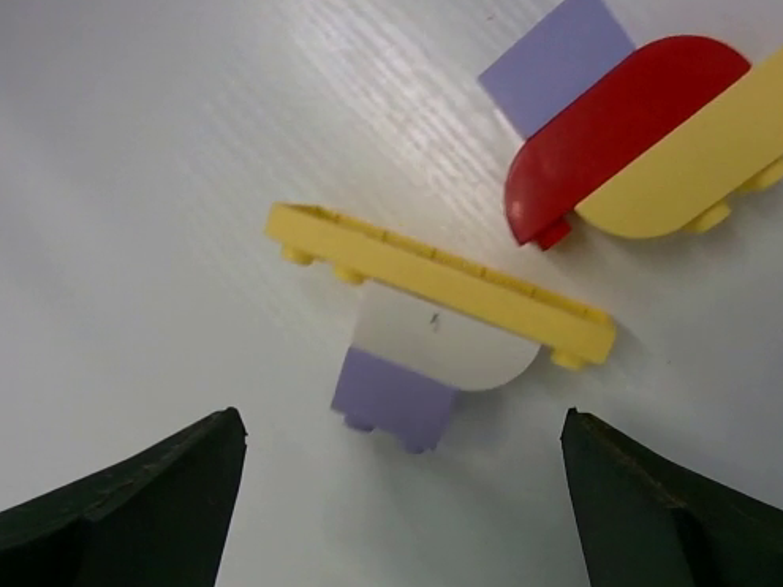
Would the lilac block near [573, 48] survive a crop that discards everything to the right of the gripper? no
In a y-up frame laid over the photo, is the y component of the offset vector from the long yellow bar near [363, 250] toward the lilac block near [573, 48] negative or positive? positive
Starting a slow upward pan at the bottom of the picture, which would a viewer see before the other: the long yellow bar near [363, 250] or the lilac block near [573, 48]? the long yellow bar
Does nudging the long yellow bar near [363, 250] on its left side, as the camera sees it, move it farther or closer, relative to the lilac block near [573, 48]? closer
